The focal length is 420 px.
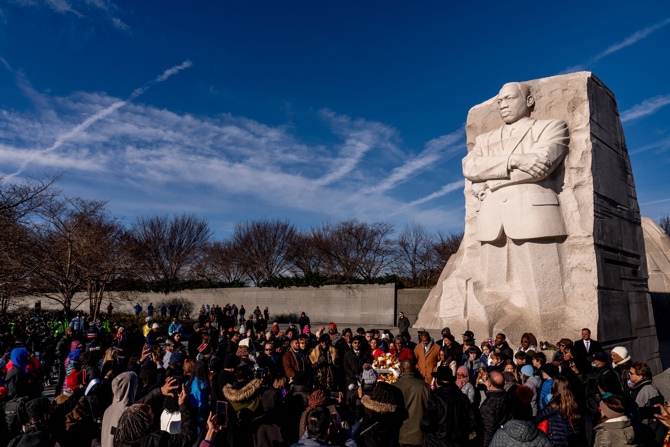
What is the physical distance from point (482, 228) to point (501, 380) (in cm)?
636

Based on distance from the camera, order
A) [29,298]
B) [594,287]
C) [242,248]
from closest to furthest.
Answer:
1. [594,287]
2. [29,298]
3. [242,248]

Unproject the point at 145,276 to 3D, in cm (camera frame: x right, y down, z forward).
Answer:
(-1608, 453, 3581)

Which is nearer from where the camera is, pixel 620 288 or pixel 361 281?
pixel 620 288

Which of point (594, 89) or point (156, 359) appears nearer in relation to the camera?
point (156, 359)

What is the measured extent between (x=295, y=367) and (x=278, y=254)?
34.8m

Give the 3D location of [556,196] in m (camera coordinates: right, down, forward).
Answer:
(4.96, -0.60, 9.43)

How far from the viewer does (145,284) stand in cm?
3166

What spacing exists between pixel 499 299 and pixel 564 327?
55.4 inches

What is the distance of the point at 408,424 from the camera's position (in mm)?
4055

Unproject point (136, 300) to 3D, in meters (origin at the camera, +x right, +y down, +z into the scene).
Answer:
(-15.43, 5.94, 32.75)

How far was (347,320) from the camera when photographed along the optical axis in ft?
81.3

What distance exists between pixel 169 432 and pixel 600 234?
9.39 meters

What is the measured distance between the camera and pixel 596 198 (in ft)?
30.9

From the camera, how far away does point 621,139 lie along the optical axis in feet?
36.6

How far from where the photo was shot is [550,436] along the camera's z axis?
3.70m

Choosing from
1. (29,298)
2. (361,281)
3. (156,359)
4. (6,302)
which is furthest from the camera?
(29,298)

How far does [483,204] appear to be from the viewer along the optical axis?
1005 centimetres

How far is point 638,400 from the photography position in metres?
4.75

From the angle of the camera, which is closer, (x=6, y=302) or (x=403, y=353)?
(x=403, y=353)

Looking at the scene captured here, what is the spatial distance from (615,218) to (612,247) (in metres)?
0.82

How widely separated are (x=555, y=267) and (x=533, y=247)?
628 mm

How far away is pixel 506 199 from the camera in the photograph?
9477 millimetres
